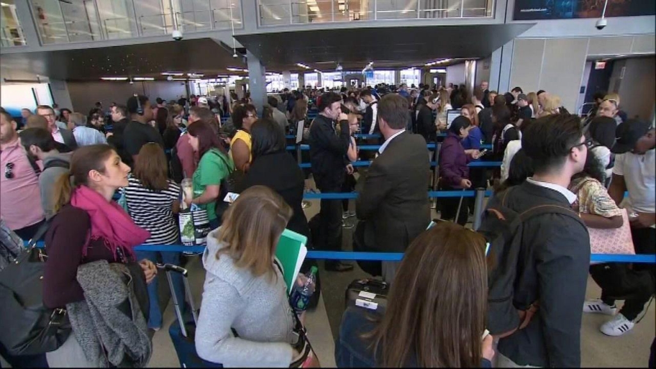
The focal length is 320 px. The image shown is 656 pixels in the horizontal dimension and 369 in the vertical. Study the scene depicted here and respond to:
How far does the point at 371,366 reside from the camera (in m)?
0.92

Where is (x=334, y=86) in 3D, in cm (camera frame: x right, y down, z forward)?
(56, -809, 2680)

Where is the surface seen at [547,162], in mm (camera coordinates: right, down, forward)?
(907, -91, 1338)

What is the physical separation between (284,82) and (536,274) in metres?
25.8

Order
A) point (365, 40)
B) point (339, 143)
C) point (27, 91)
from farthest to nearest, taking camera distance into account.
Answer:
point (365, 40)
point (339, 143)
point (27, 91)

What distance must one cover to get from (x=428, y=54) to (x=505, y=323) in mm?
14010

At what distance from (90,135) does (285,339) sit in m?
3.90

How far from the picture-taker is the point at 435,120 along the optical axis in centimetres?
676

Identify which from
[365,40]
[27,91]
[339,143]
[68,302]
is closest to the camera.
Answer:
[27,91]

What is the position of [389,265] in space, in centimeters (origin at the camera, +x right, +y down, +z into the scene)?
(44, 58, 230)

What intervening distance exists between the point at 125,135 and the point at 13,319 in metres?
3.31

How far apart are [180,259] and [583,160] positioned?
363 centimetres

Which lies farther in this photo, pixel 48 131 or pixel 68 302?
pixel 48 131

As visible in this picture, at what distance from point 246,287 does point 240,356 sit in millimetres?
231

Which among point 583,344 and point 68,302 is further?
point 583,344

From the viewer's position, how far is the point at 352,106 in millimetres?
7520

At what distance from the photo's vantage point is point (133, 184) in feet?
7.89

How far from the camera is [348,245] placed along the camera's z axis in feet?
13.5

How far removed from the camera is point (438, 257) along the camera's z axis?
92 cm

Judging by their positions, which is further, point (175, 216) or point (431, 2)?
point (431, 2)

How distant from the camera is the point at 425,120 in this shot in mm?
6512

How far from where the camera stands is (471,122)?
14.3 feet

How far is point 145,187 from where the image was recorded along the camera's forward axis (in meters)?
2.40
